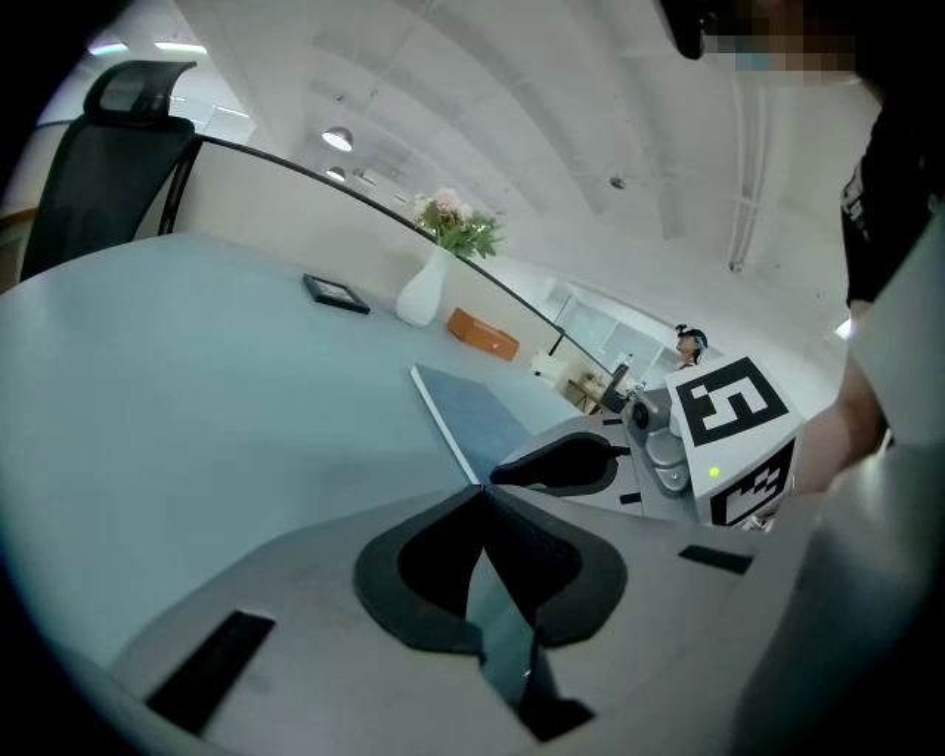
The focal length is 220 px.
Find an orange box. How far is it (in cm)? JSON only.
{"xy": [483, 332], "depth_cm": 70.0}
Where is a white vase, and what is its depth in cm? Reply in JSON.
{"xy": [423, 293], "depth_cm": 50.9}
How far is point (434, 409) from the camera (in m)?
0.232
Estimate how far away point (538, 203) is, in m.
3.742
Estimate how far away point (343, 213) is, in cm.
46.9
